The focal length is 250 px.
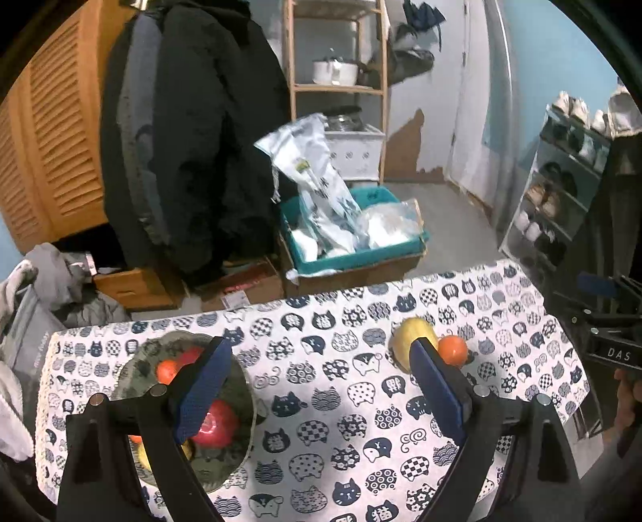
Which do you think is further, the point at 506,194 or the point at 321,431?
the point at 506,194

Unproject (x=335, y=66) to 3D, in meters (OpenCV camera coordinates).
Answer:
(0.048, -0.609, 0.546)

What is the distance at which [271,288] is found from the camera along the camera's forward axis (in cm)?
76.4

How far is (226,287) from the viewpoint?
762mm

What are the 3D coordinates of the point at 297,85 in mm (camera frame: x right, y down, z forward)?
(-64, -546, 575)

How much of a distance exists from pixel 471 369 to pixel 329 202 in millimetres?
456

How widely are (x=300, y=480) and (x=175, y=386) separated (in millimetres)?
250

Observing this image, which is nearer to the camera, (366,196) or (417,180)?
(366,196)

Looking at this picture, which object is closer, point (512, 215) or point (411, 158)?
point (512, 215)

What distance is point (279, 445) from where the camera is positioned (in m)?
0.248

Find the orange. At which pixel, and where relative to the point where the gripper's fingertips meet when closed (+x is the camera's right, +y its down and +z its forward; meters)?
(452, 349), offset (0.195, 0.080, 0.178)

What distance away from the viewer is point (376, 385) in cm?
32.2

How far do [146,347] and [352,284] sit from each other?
0.483 meters

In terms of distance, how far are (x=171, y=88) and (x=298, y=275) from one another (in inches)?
19.98

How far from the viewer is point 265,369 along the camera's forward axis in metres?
0.327

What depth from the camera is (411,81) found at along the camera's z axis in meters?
1.172

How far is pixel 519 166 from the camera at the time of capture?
1023 mm

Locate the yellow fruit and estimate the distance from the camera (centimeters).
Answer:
(403, 341), 32.1 centimeters

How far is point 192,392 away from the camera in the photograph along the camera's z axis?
7.1 cm
